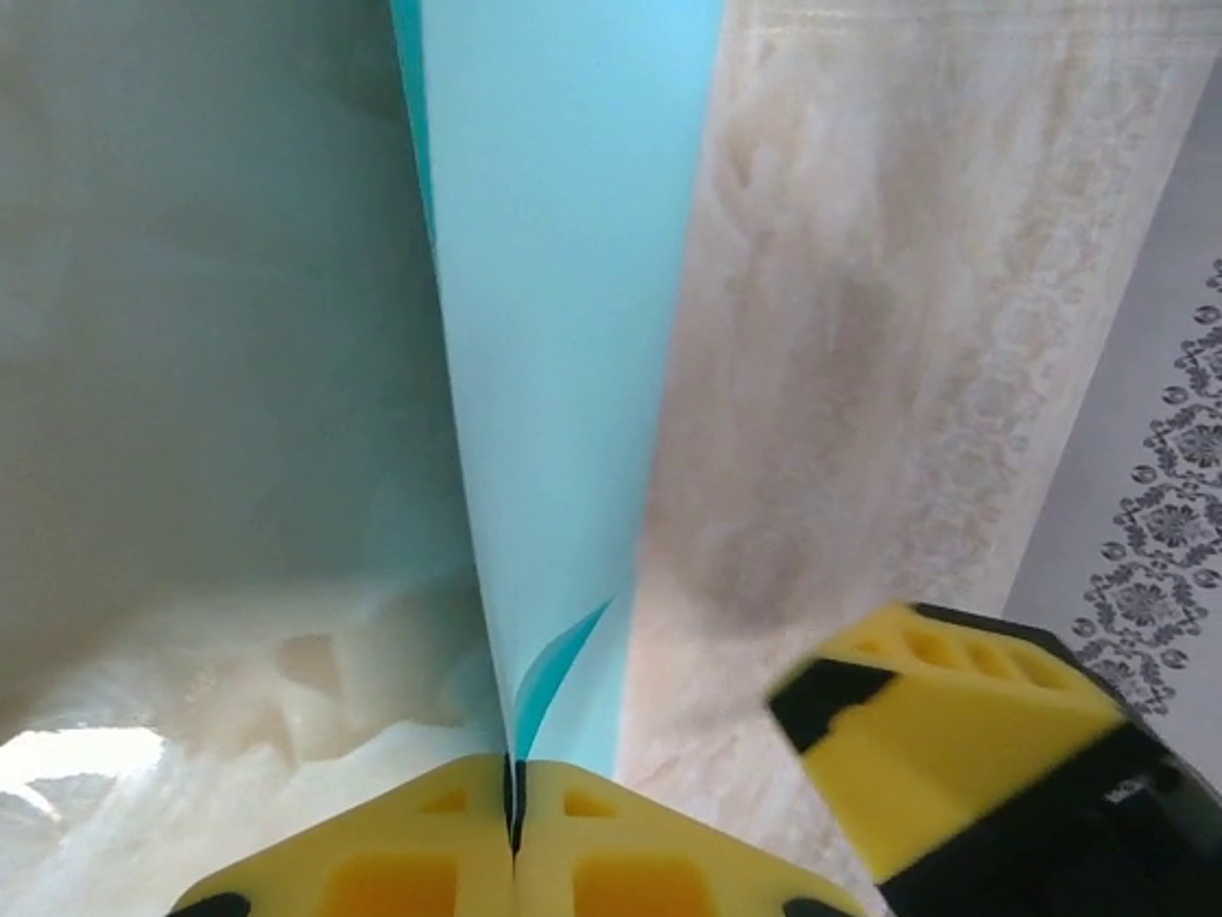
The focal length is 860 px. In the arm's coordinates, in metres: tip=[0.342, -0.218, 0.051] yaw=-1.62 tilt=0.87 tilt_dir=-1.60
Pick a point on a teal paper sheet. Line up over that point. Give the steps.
Teal paper sheet: pixel (555, 75)
Going straight down, the gripper lands at: (309, 672)
Offset right in the picture ≈ 0.046 m
Offset up in the picture ≈ 0.073 m
Picture right, in the arm's axes = (cos(yaw), sin(yaw)) = (cos(-1.62), sin(-1.62)) = (-0.049, -0.999)
Picture up, in the arm's axes = (-sin(yaw), cos(yaw)) = (0.999, -0.049)
Move = offset right · picture right + offset up · picture up = 0.046 · (-0.049, -0.999) + 0.073 · (0.999, -0.049) = (0.071, -0.050) m
Target = tip + move = (0.342, -0.218) + (0.071, -0.050) = (0.413, -0.268) m
Distance to move = √(0.071² + (-0.050)²) = 0.087 m
Lined up already (within 0.02 m)? 0.087 ≥ 0.02, so no
